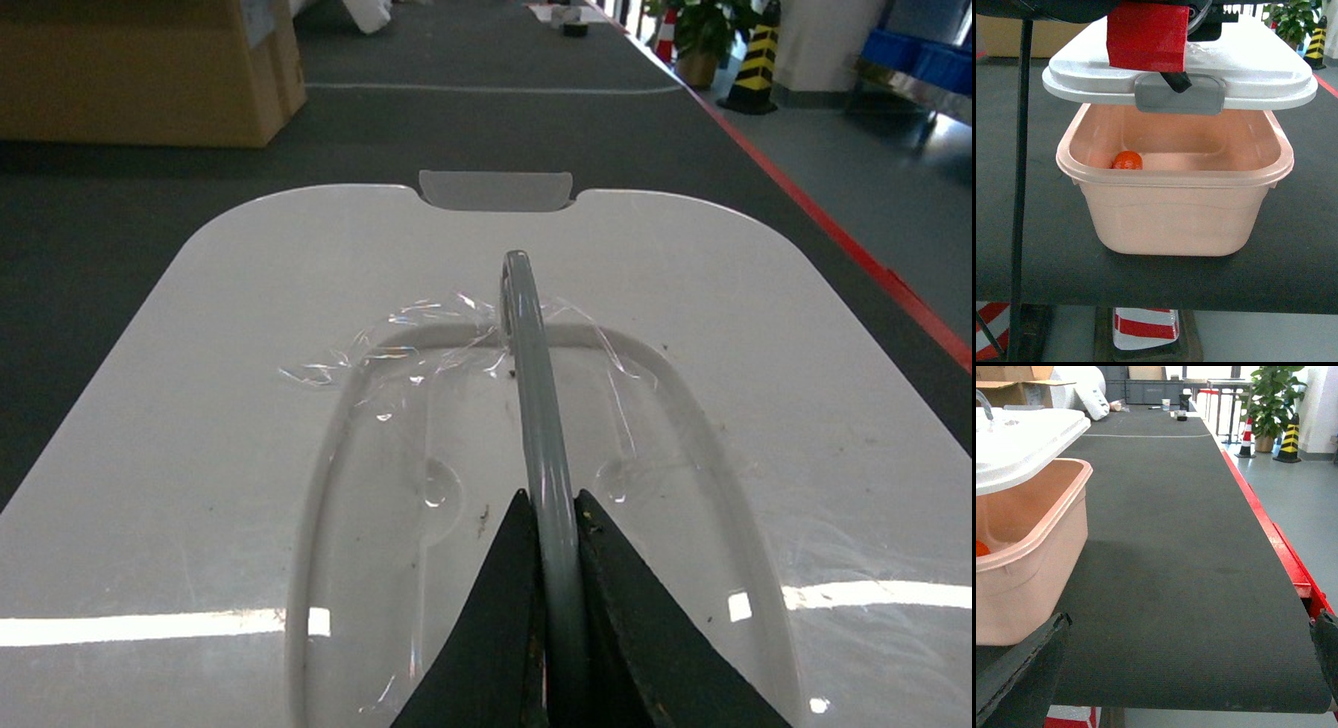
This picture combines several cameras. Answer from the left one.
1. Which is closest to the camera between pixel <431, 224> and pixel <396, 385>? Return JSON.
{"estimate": "pixel <396, 385>"}
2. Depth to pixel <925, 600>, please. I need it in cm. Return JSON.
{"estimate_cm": 12.3}
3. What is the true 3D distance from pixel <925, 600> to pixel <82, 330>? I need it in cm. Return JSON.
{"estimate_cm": 61.2}
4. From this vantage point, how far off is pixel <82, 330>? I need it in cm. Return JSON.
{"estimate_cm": 53.1}
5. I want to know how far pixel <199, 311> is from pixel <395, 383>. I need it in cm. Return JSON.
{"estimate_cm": 6.9}
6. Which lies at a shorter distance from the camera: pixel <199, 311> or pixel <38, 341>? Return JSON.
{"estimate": "pixel <199, 311>"}
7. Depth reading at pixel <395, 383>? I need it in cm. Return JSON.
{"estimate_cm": 16.8}
